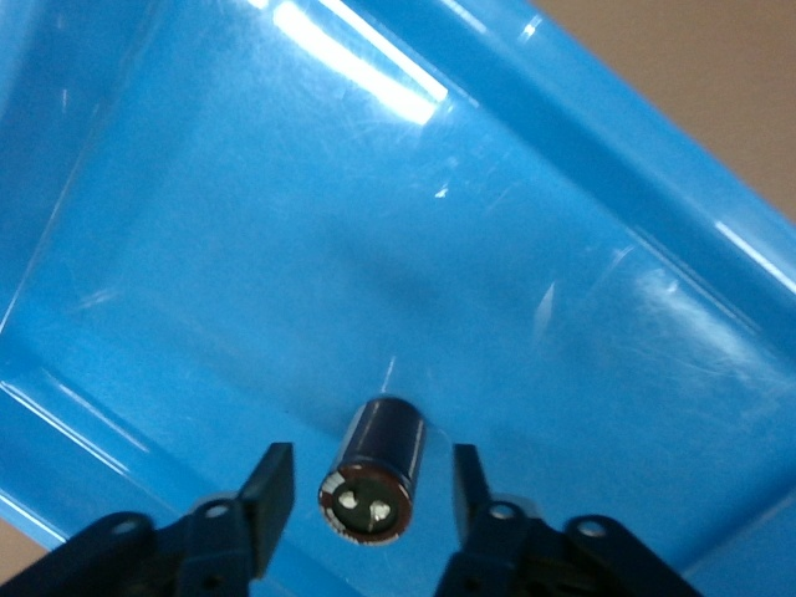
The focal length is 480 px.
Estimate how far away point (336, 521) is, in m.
0.154
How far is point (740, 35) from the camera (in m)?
0.142
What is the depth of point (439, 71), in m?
0.154
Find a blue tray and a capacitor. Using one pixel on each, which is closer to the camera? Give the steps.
Blue tray: pixel (373, 248), depth ≈ 17.4 cm
Capacitor: pixel (377, 469), depth ≈ 15.0 cm
Comparison: 15.0 < 17.4
Closer to the camera: capacitor
